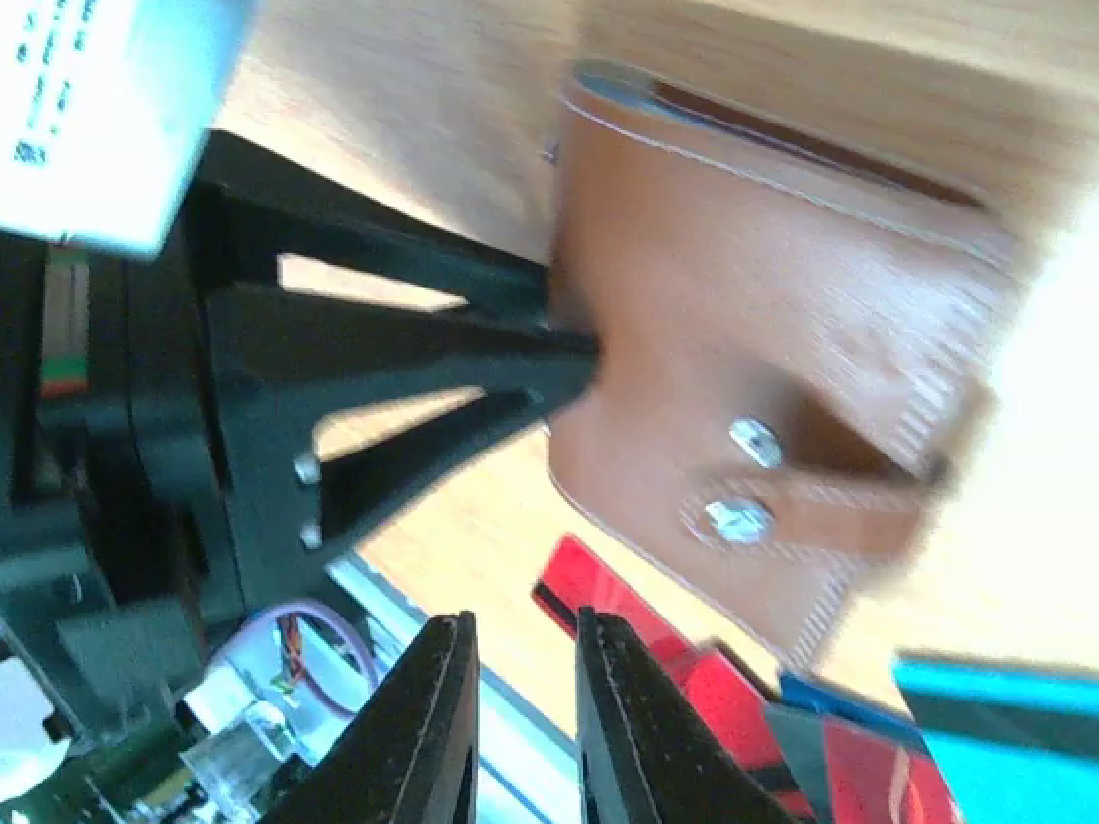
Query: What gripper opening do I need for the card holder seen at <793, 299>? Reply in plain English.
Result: Something like 0.077 m.
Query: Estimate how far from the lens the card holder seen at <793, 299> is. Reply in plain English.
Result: It's 0.118 m away.
